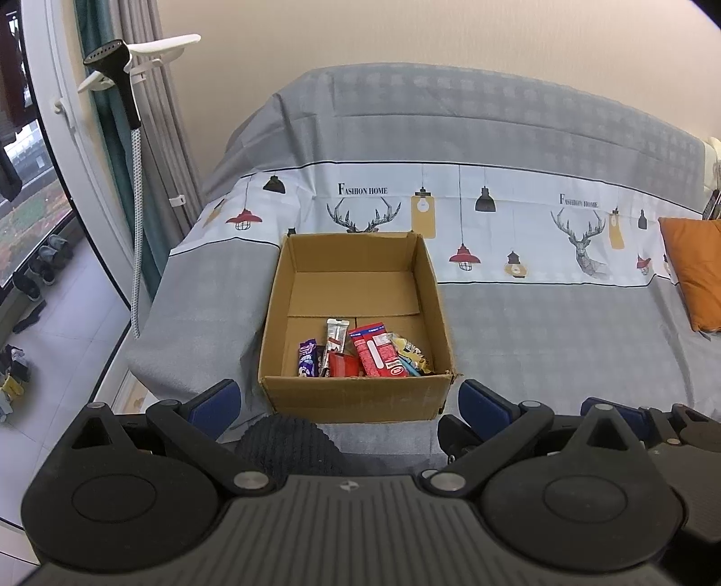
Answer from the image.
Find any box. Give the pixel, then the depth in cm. (356, 399), 49.5 centimetres
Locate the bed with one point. (563, 325)
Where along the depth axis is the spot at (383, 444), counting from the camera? 52.0 centimetres.
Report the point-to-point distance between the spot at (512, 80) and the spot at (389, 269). 62.8 centimetres.
